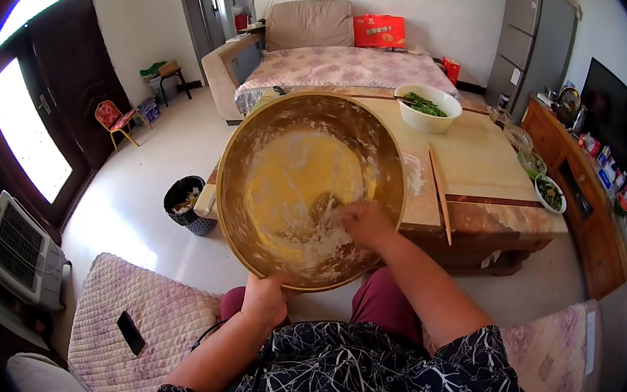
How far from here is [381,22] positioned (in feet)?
5.421

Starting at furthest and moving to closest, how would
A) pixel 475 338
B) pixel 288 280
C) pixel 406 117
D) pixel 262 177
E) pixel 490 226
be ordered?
1. pixel 406 117
2. pixel 490 226
3. pixel 262 177
4. pixel 288 280
5. pixel 475 338

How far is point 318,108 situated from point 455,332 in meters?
0.412

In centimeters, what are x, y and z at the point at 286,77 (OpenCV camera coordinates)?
(-19.4, -84.2, 151.3)

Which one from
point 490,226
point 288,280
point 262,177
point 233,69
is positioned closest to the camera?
point 288,280

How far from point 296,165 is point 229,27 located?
4.492 meters

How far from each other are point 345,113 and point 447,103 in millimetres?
765

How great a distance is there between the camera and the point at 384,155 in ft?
1.343

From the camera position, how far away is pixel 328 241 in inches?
17.44

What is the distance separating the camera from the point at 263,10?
184.9 centimetres

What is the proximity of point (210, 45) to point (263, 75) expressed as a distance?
179.7cm

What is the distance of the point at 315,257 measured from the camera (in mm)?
426

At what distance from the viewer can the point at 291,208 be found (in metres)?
0.412

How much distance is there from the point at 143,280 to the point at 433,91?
4.791 feet

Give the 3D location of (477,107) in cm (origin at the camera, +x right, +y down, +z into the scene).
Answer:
(93.4, -50.7, 102.1)

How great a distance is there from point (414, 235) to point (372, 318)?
28.1 centimetres

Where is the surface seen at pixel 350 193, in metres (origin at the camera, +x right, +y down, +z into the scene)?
(0.072, -0.004, 0.456)

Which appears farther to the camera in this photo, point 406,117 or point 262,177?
point 406,117

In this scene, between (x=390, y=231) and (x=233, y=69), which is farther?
(x=233, y=69)

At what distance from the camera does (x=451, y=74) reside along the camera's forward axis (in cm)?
181.5

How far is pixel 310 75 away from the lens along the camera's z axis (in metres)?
1.504

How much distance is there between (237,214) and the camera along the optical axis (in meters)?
0.362
